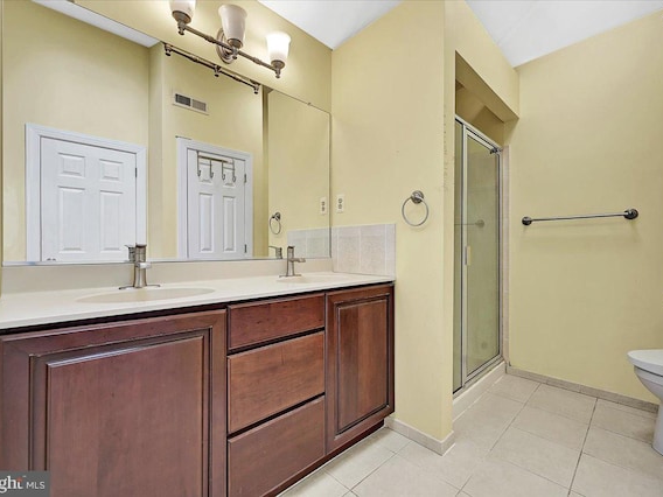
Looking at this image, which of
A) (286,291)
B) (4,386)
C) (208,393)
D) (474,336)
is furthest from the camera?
(474,336)

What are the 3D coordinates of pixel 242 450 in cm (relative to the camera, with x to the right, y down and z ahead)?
(-31, 71, 110)

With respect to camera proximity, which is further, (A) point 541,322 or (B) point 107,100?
(A) point 541,322

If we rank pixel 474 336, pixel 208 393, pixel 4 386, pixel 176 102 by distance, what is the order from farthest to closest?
pixel 474 336, pixel 176 102, pixel 208 393, pixel 4 386

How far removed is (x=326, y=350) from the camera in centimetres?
139

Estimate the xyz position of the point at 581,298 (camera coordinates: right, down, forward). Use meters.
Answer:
(1.76, 0.35, 2.10)

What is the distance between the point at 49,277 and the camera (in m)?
1.20

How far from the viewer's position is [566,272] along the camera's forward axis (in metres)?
2.16

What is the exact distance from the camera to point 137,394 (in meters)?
0.90

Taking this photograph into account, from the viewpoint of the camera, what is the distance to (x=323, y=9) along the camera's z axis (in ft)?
6.14

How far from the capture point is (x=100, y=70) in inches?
52.5

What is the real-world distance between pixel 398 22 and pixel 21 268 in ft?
6.78

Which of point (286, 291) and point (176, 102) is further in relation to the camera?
point (176, 102)

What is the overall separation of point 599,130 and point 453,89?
125 centimetres

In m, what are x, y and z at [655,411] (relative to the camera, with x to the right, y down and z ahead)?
(1.97, 0.99, 1.80)

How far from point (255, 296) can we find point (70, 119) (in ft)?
3.40

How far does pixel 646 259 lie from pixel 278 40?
259 centimetres

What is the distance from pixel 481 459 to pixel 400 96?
1902 mm

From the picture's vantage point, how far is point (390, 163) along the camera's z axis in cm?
175

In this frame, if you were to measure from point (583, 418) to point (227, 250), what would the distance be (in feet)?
7.53

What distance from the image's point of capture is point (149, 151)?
4.76 feet

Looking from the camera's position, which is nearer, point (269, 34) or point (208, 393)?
point (208, 393)

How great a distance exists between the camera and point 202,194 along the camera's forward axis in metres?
1.63
